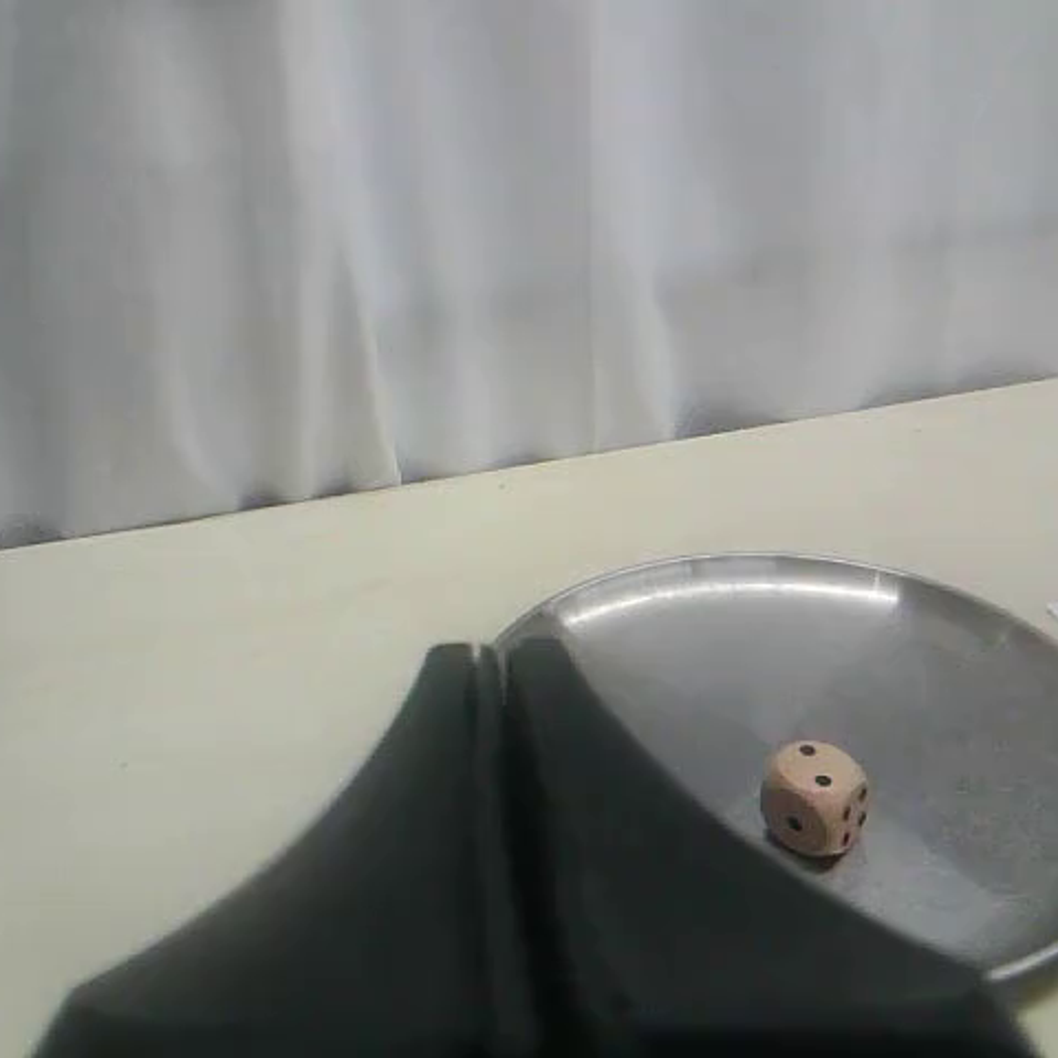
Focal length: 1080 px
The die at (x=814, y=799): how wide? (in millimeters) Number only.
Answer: 36
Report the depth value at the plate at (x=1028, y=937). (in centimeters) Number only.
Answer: 33.7
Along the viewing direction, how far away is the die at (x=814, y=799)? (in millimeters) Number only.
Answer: 368
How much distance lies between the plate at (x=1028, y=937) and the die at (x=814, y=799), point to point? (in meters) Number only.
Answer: 0.072
